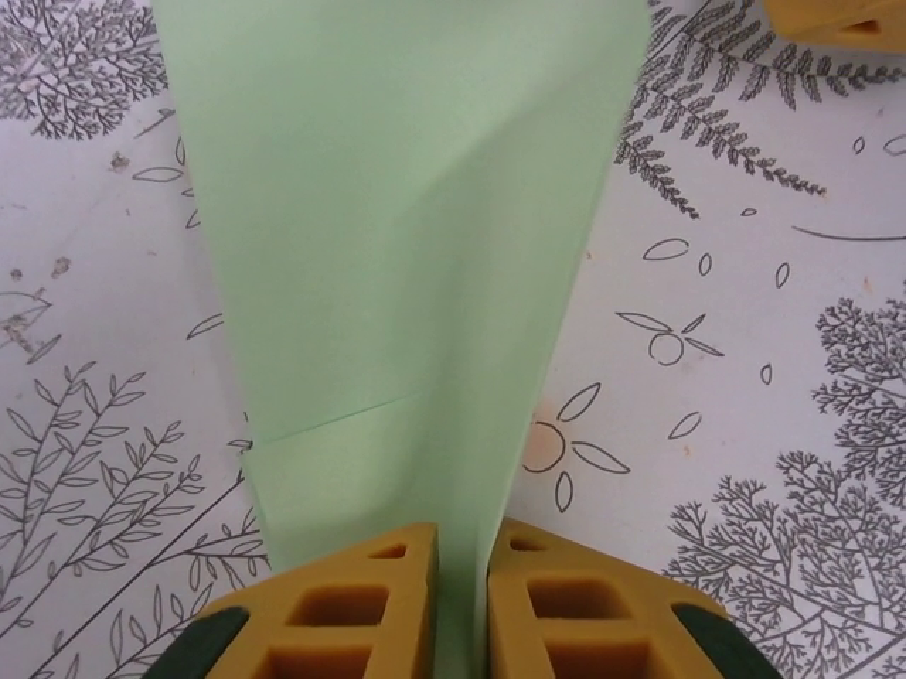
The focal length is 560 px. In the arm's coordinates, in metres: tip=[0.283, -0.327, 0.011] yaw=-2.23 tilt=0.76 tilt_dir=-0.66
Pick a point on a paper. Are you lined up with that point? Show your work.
Paper: at (411, 214)
Going straight down, the gripper lands at: (458, 547)
Offset right in the image ≈ -0.009 m
Offset up in the image ≈ 0.064 m
Image right, in the arm's axes = (cos(yaw), sin(yaw)) = (cos(-2.23), sin(-2.23)) = (-0.612, -0.790)
Image up, in the arm's axes = (-sin(yaw), cos(yaw)) = (0.790, -0.612)
Move = offset right * image right + offset up * image up = -0.009 * (-0.612, -0.790) + 0.064 * (0.790, -0.612) = (0.056, -0.032) m
Target = tip + move = (0.283, -0.327) + (0.056, -0.032) = (0.339, -0.359) m
Length of the move = sqrt(0.056^2 + (-0.032)^2) = 0.064 m
Lined up (within 0.02 m)? 0.064 >= 0.02, so no
